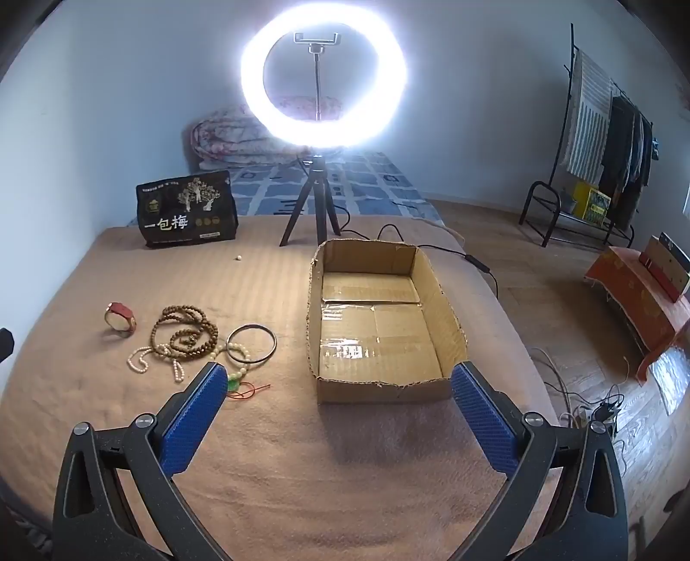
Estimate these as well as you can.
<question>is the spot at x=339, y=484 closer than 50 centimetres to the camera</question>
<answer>yes</answer>
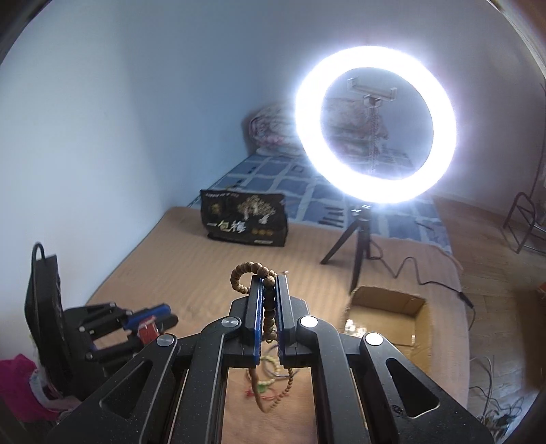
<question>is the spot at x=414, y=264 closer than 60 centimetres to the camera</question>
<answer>yes</answer>
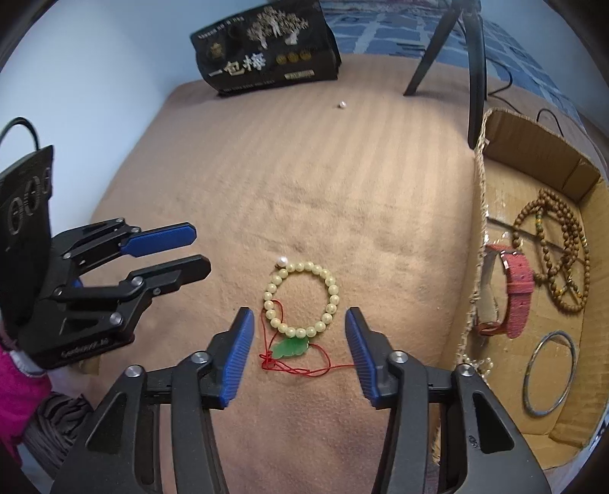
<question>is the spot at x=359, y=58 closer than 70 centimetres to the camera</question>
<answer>yes</answer>
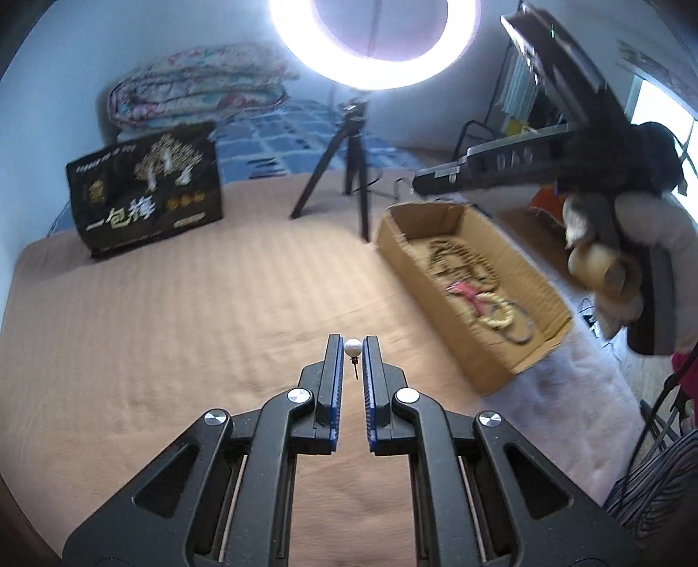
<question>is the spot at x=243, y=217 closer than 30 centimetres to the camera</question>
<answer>no</answer>
